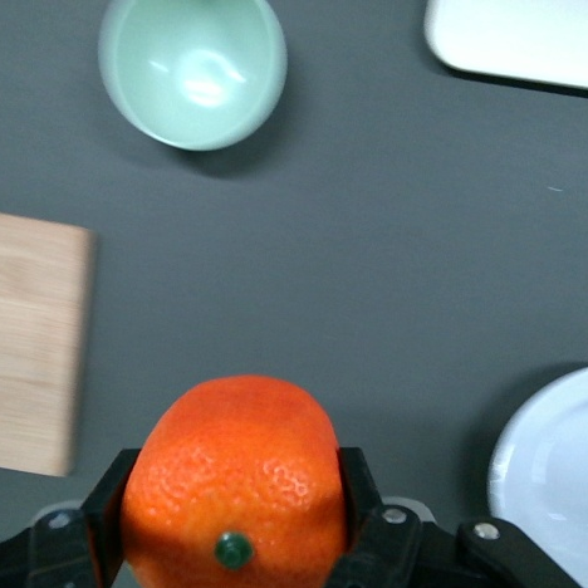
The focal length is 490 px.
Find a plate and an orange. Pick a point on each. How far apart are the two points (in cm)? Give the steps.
Plate: pixel (579, 470), depth: about 45.1 cm
Orange: pixel (234, 503), depth: about 12.1 cm
Offset across the image: about 31.5 cm
Depth offset = 45.1 - 12.1 = 33.0 cm
Distance = sqrt(offset across the image^2 + depth offset^2) = sqrt(31.5^2 + 33.0^2) = 45.6 cm
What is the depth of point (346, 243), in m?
0.440
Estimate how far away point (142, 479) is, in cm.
12.9
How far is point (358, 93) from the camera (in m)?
0.422
